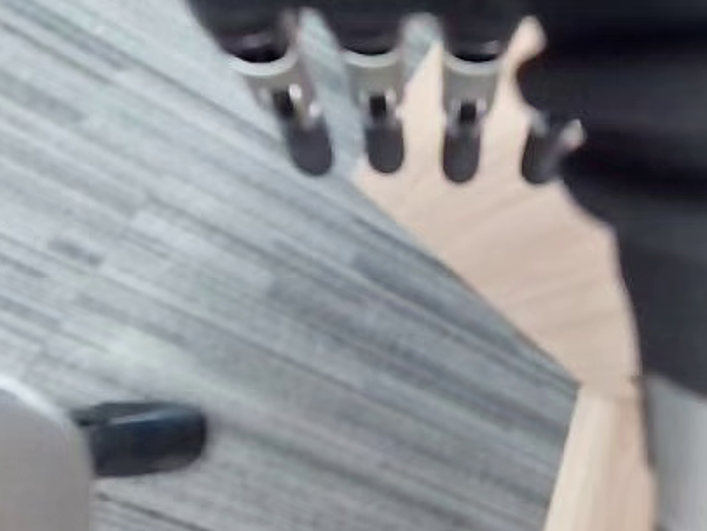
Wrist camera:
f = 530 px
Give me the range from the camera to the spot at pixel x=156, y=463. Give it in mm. around 529 millimetres
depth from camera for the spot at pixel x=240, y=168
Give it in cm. around 63.1 centimetres
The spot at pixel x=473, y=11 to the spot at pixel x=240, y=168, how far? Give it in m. around 0.595 metres
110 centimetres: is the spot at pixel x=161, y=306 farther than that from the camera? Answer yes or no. no
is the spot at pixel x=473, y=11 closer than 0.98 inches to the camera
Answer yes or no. no
